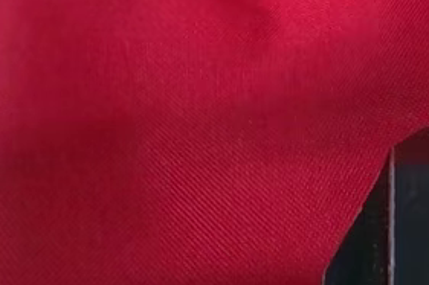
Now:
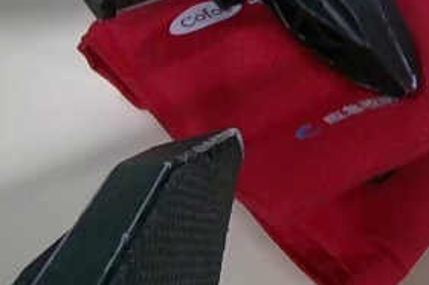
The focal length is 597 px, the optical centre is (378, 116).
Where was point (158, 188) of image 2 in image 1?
on the gripper
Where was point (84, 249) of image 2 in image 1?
on the gripper
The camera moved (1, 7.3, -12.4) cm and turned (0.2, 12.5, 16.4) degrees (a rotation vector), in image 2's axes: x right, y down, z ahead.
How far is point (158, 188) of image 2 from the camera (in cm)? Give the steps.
Match in image 1: it moves with the camera, so can't triangulate
Depth ≈ 7.3 cm
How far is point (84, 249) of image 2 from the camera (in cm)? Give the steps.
Match in image 1: it moves with the camera, so can't triangulate
Depth ≈ 6.5 cm
